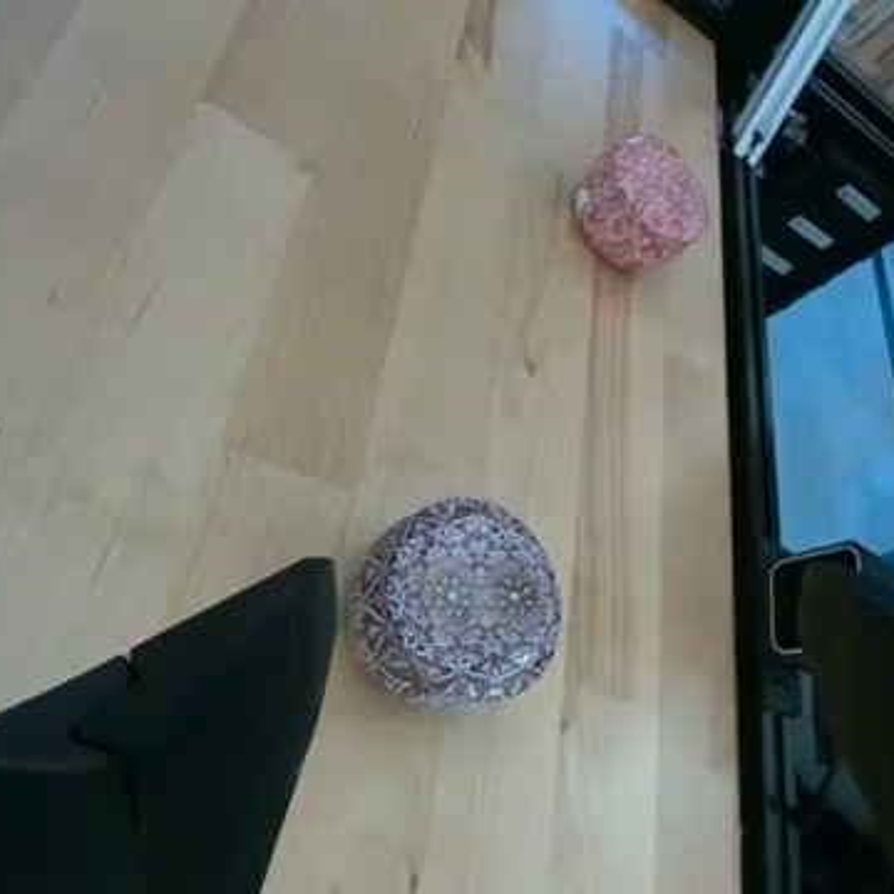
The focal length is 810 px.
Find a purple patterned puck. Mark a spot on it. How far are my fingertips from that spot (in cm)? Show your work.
Where the fingertips would meet: at (566, 595), depth ≈ 11.0 cm
Purple patterned puck: at (458, 604), depth ≈ 23.8 cm
Forward = object depth - fingertip depth = 23.8 - 11.0 = 12.8 cm
Right of the fingertips ≈ -2.0 cm
Down from the fingertips ≈ 2.5 cm
Distance = sqrt(forward^2 + right^2 + down^2) = sqrt(12.8^2 + (-2.0)^2 + 2.5^2) = 13.2 cm
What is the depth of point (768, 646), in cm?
35.6
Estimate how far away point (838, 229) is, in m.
0.705
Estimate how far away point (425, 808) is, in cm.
25.1
